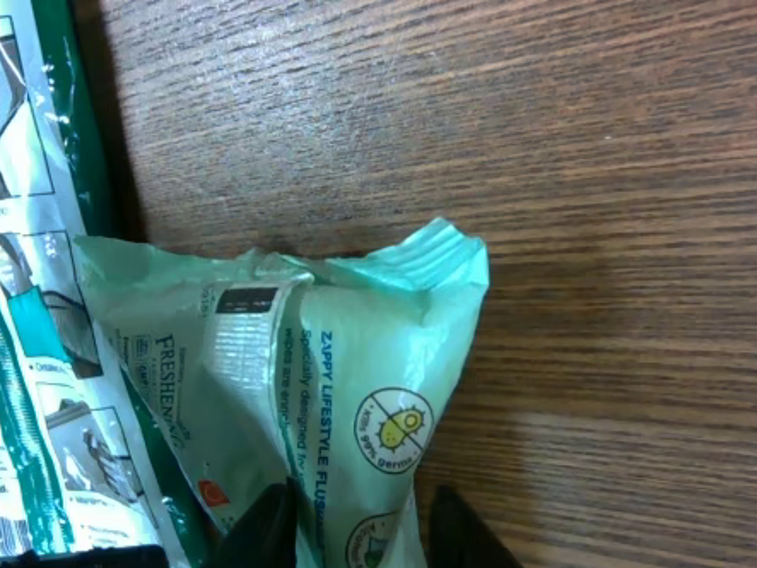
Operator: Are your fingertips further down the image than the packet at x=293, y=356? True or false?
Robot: True
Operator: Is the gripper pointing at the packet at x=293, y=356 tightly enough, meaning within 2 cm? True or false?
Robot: False
